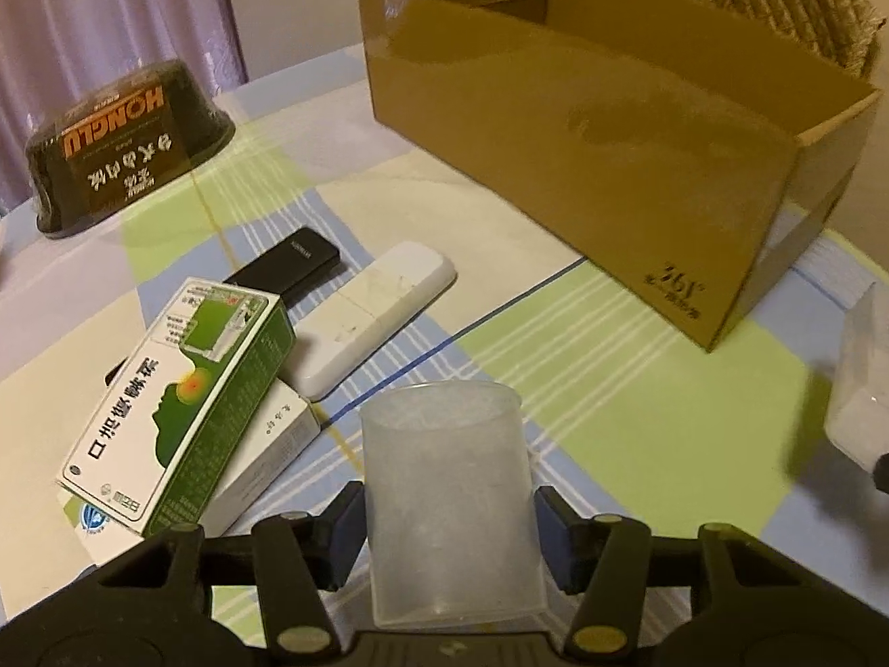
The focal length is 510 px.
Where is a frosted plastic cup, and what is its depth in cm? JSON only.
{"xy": [451, 519], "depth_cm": 13.4}
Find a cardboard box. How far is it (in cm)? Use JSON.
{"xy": [665, 134], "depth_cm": 18.9}
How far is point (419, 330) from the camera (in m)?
0.259
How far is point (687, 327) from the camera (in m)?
0.248
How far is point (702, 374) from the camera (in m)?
0.237
